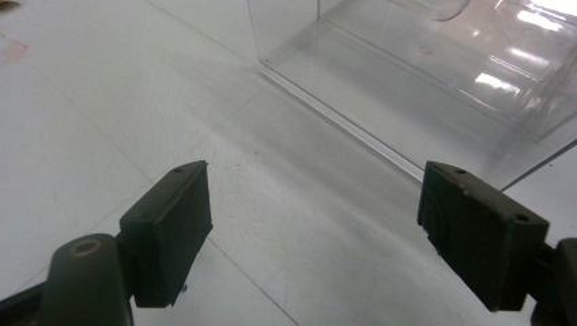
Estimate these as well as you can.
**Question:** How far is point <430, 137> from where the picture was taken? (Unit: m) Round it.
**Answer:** 0.16 m

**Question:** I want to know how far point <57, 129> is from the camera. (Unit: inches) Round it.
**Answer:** 7 in

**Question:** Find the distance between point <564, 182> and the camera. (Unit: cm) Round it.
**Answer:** 15 cm

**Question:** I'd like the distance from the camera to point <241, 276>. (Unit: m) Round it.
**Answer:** 0.13 m

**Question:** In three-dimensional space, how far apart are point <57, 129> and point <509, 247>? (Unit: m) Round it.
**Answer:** 0.21 m

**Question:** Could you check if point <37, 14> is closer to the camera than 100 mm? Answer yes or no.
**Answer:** No

